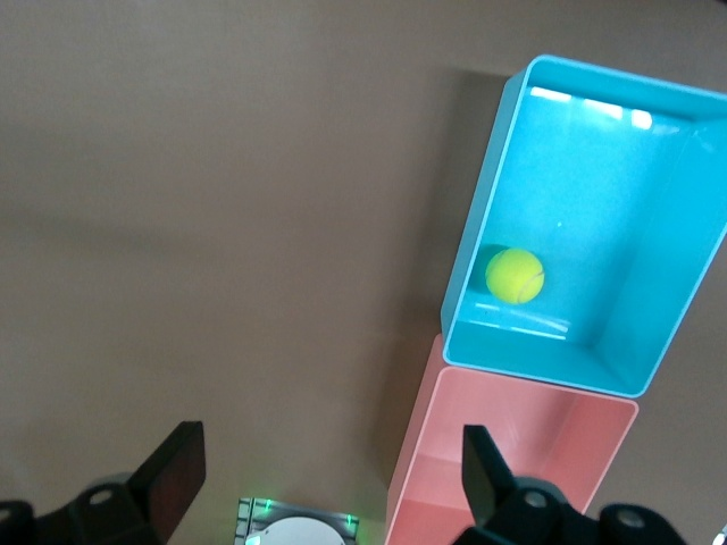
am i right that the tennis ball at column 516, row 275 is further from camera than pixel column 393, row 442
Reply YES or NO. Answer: NO
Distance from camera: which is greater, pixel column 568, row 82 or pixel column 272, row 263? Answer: pixel column 272, row 263
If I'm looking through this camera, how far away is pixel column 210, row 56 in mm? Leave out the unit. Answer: 484
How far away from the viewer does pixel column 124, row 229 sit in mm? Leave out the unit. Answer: 558
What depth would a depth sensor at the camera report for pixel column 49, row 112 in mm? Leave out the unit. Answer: 509
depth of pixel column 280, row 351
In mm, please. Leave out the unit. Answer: 614
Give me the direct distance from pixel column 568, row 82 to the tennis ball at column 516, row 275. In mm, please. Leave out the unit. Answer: 209
